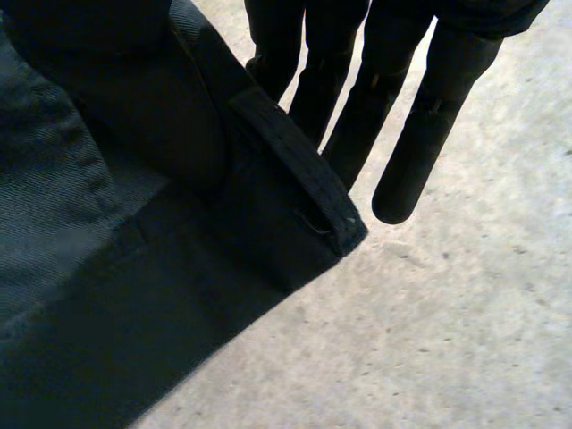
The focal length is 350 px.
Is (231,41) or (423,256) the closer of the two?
(423,256)

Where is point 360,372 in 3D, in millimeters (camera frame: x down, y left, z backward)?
(253, -122, -552)

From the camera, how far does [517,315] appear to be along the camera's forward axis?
1.712 ft

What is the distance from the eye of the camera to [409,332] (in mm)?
551

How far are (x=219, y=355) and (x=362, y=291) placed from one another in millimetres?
269

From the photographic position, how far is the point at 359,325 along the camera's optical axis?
0.572m

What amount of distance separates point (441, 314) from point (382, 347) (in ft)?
0.343

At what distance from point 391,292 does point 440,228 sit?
0.443 feet

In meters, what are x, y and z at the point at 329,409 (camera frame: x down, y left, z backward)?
(0.310, -0.073, -0.548)

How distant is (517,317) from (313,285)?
31.2 cm

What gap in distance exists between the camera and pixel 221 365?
60.4cm

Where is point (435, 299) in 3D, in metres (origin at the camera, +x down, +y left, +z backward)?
(0.140, -0.242, -0.555)

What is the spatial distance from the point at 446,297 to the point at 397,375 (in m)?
0.144

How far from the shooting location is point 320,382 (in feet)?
1.841

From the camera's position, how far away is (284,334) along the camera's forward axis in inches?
23.39

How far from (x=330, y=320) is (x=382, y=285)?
10.5cm

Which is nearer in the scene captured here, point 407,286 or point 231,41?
point 407,286

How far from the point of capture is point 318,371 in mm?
566

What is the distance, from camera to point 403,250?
588 millimetres

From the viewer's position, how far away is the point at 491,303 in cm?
53.5
